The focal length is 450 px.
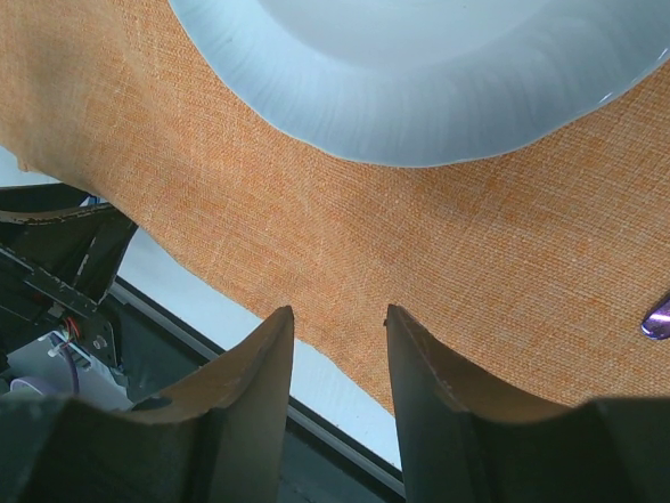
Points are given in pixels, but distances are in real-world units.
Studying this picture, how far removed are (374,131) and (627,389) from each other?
0.150 m

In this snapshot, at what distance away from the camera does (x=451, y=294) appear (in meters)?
0.204

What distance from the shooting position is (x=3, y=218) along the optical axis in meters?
0.226

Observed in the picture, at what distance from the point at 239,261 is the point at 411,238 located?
0.396 ft

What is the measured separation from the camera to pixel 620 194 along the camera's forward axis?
15.6cm

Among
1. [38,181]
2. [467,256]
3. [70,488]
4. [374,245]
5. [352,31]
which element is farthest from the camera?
[38,181]

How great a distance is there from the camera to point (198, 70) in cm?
23.2

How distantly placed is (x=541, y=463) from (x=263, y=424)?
6.1 centimetres

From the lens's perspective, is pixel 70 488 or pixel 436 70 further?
pixel 436 70

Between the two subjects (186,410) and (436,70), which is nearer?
(186,410)

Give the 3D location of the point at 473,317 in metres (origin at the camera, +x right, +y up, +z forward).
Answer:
(0.064, -0.030, 0.203)

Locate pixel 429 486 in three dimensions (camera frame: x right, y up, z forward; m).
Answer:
(0.017, -0.043, 0.079)

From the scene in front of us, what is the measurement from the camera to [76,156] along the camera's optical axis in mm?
329

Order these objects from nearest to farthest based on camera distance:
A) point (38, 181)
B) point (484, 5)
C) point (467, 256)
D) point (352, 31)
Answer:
point (484, 5), point (352, 31), point (467, 256), point (38, 181)

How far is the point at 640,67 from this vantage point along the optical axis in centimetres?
11.0

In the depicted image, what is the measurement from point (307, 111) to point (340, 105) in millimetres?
14

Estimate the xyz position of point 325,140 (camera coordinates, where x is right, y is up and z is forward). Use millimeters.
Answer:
(-4, 42, 170)

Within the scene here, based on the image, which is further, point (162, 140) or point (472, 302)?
point (162, 140)

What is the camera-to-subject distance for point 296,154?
22.0cm

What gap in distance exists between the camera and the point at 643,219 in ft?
0.509

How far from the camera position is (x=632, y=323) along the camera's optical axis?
170 mm

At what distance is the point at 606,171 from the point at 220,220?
0.668ft

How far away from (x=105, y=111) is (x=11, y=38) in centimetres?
9.8
